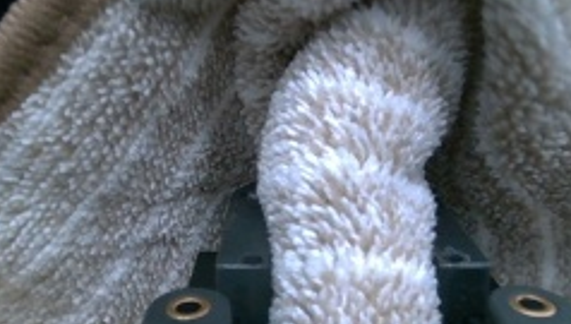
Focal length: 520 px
What's the range from the camera to the surface at (423,114)? [centimeters]

7.7

So how far away from us is the towel at (356,294) in this picture? [centimeters]

6.7

Find out if the surface at (233,243) is farther than 20 centimetres from the camera

No

